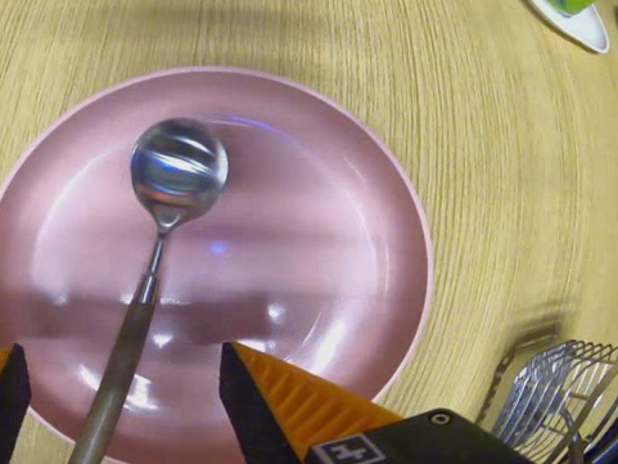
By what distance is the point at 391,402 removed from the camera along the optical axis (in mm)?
227

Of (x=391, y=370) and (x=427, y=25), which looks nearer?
(x=391, y=370)

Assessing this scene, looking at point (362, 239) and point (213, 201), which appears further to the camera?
point (362, 239)

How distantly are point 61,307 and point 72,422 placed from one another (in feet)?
0.217

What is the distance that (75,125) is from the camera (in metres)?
0.154

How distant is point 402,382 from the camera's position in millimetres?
228

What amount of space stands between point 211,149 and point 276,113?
3.8cm

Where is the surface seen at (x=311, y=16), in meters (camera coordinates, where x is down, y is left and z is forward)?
(-0.139, -0.013, 0.218)

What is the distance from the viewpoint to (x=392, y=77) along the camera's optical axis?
0.753 ft

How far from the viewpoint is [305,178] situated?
20.0 cm

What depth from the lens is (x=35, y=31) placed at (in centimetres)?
17.5

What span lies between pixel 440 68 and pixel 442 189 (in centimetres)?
8.3

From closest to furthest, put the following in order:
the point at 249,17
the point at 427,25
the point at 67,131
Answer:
the point at 67,131 < the point at 249,17 < the point at 427,25

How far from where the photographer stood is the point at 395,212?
20.0cm

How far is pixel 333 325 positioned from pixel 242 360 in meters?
0.074

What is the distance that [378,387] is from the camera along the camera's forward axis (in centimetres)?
19.1

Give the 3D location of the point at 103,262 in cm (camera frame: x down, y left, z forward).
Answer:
(1.8, 9.2, 17.6)

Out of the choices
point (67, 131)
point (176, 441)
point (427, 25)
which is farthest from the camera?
point (427, 25)

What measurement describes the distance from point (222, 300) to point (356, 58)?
0.165 metres

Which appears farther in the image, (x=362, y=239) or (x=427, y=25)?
(x=427, y=25)

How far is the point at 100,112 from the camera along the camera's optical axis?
0.158 meters

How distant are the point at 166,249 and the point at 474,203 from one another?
178 millimetres

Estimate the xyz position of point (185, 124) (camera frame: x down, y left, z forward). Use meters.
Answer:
(-0.055, 0.053, 0.176)
